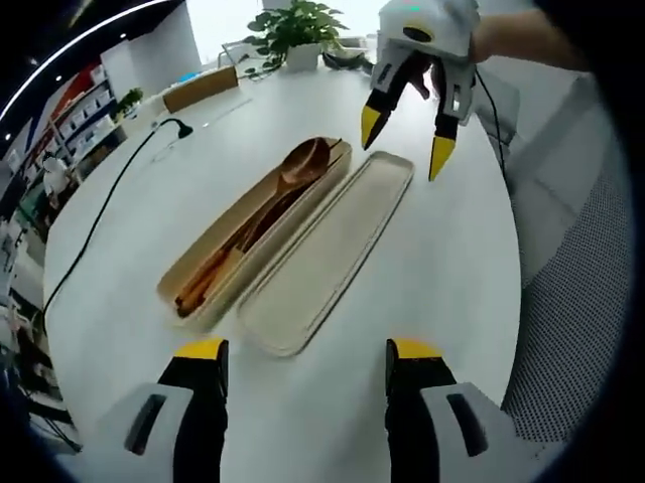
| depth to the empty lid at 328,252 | 16.9 cm |
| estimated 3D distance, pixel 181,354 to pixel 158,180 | 31.8 cm |
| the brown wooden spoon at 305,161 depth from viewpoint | 17.8 cm |
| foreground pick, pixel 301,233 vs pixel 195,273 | Pixel 195,273 |
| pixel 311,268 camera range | 16.2 cm |
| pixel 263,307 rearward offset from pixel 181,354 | 7.4 cm |
